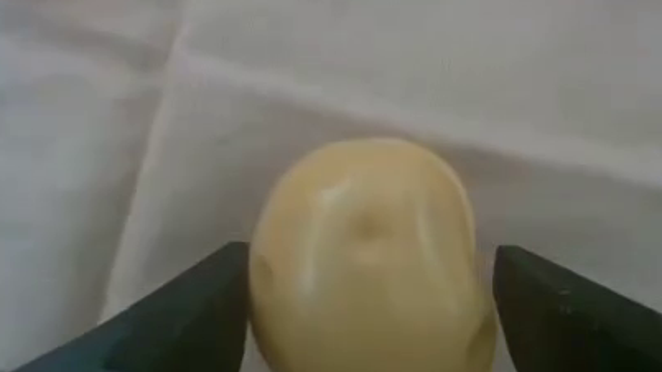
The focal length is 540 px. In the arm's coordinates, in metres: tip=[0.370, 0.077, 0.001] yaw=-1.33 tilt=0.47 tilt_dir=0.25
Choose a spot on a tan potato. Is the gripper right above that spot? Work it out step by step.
Tan potato: at (368, 282)
Where the gripper would land: (371, 283)
Offset right in the picture ≈ -0.002 m
Offset up in the picture ≈ 0.001 m
Picture right, in the arm's axes = (cos(yaw), sin(yaw)) = (cos(-1.33), sin(-1.33)) = (0.238, -0.971)
Picture up, in the arm's axes = (-sin(yaw), cos(yaw)) = (0.971, 0.238)
Move = offset right × picture right + offset up × picture up = -0.002 × (0.238, -0.971) + 0.001 × (0.971, 0.238) = (0.000, 0.002) m
Goal = tip + move = (0.370, 0.077) + (0.000, 0.002) = (0.370, 0.079) m
Distance to move = √(0.000² + 0.002²) = 0.002 m
Lined up (within 0.02 m)? 0.002 < 0.02, so yes
